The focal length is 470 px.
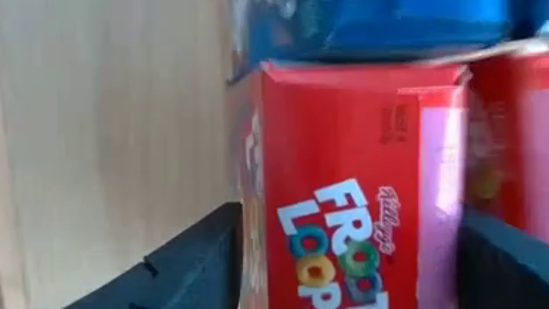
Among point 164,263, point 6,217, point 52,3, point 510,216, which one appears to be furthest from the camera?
point 6,217

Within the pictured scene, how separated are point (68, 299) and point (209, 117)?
93 millimetres

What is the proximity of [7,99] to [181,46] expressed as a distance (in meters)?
0.068

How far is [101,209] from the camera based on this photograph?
0.194 metres

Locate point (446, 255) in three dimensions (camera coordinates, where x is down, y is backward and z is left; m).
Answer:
(0.019, -0.088, -0.033)

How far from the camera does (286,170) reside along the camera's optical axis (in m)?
0.086

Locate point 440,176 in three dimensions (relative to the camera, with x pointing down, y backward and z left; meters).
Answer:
(0.004, -0.085, -0.031)

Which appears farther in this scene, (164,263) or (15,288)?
(15,288)

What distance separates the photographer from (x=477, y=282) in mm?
86

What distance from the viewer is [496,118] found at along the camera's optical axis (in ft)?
0.337

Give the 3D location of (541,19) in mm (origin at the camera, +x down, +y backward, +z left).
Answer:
(-29, -95, -57)

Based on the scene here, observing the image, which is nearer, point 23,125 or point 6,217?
point 23,125

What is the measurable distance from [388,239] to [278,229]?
21mm

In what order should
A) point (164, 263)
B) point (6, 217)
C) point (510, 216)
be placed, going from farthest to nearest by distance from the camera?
point (6, 217) > point (510, 216) > point (164, 263)

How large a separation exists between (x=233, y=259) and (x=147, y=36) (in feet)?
0.428

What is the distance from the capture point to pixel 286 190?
8.6cm

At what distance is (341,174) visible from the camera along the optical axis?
85 millimetres

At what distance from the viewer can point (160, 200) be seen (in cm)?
20.0

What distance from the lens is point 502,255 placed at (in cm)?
7.7

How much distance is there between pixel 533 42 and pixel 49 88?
0.168m

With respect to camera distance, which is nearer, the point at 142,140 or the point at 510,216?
the point at 510,216

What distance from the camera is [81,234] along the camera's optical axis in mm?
193

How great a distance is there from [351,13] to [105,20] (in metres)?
0.133
